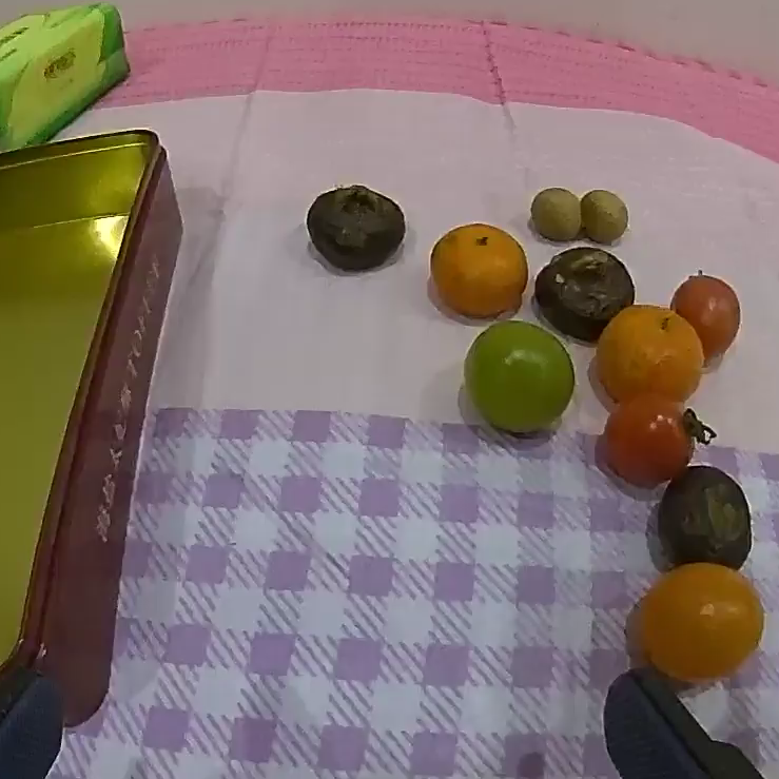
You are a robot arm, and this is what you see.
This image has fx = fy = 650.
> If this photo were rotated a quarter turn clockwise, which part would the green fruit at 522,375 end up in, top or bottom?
Bottom.
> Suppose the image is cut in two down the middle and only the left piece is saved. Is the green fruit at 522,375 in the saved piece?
No.
